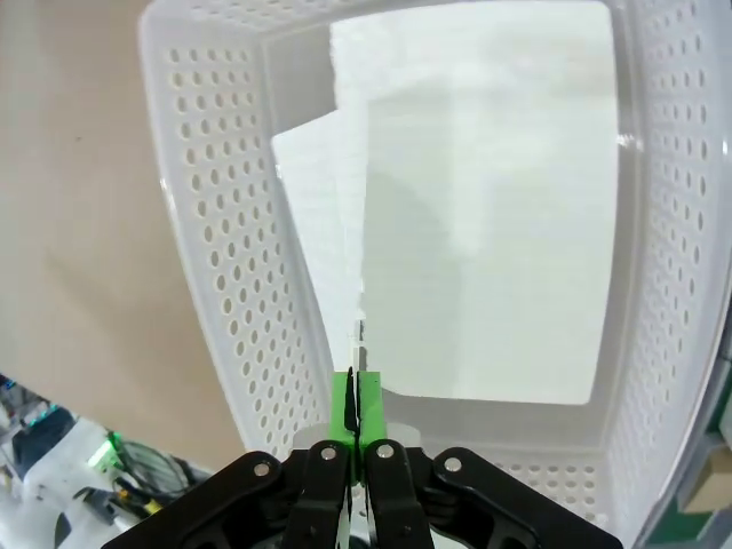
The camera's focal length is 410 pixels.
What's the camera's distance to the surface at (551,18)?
5.6 inches

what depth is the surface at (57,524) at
23.5 inches

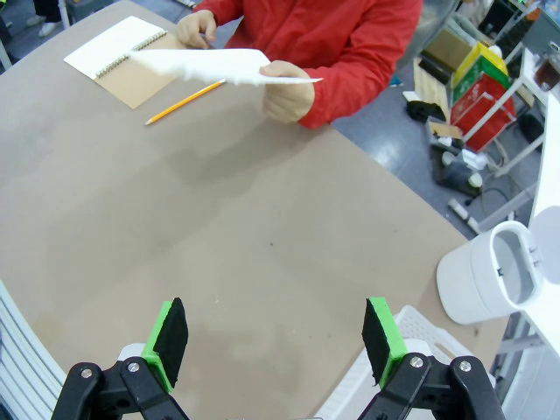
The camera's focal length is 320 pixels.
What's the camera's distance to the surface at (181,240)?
17.1 inches

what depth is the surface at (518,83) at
51.9 inches

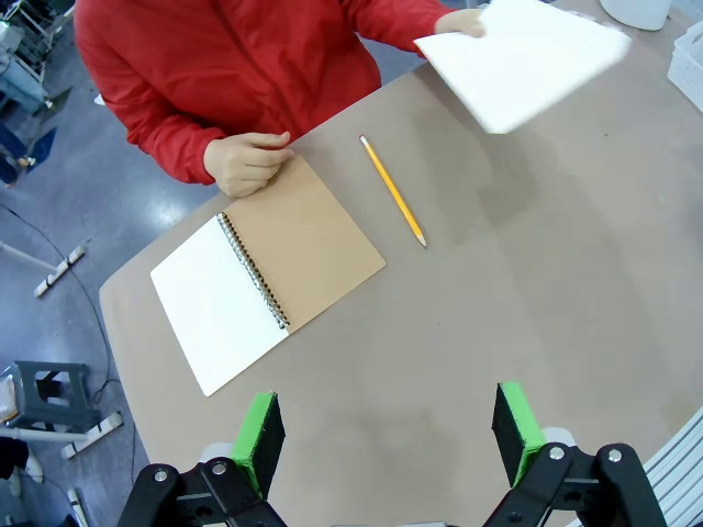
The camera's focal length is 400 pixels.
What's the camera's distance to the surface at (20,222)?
83.9 inches

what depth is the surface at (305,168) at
20.7 inches

